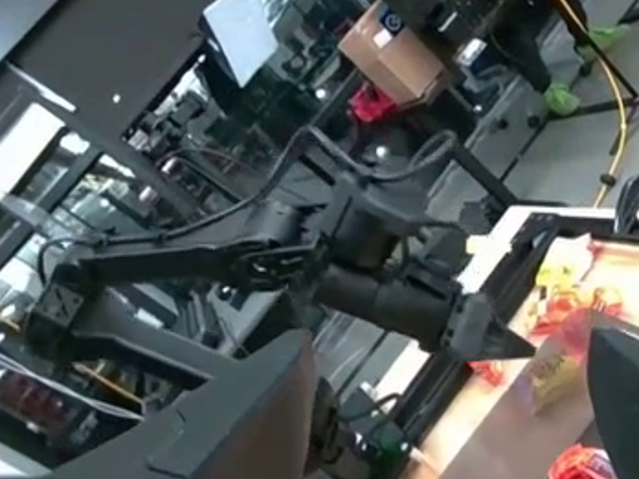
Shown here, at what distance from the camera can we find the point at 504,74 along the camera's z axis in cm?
349.8

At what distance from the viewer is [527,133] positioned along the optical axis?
3.267 m

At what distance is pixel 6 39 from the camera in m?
3.095

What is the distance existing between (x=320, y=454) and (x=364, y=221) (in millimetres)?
301

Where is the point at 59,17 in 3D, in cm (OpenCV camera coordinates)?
(-127.0, -110.2, 317.4)

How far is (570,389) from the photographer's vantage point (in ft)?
1.627

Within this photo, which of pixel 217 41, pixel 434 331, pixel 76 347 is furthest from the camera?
pixel 217 41

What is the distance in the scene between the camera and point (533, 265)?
0.689 meters

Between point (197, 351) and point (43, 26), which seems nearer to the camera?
point (197, 351)

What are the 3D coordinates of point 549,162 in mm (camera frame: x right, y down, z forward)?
(1145, -384, 2837)

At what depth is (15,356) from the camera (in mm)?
3375

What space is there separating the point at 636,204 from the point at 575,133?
247.9 cm

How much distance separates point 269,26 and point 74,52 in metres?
0.980

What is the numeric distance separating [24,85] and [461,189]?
7.677ft

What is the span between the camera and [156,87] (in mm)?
3320

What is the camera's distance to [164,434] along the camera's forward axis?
6.9 cm

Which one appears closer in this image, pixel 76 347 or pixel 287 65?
pixel 76 347

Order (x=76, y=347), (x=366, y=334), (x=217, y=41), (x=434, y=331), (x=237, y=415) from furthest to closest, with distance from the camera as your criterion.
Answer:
(x=366, y=334) > (x=217, y=41) > (x=76, y=347) > (x=434, y=331) > (x=237, y=415)

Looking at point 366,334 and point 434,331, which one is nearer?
point 434,331

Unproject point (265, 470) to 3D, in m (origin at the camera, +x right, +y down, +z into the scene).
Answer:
(-0.007, 0.031, 0.080)

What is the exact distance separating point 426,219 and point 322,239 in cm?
8.6

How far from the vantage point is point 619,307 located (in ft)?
1.755

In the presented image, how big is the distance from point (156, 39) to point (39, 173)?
0.944 m
